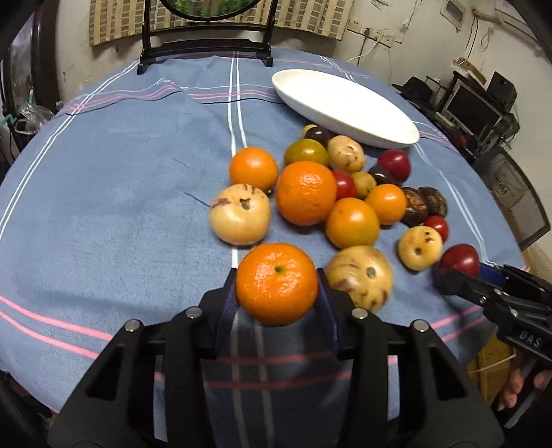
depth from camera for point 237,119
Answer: 24.1 centimetres.
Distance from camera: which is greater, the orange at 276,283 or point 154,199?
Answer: Point 154,199.
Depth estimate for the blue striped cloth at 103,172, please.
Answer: 15.5 centimetres.
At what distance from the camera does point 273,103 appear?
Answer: 28.0 centimetres.
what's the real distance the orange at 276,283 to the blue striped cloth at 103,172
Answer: 19.6 centimetres.
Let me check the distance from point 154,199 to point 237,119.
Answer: 15.0 centimetres.
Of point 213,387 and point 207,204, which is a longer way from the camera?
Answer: Point 207,204.
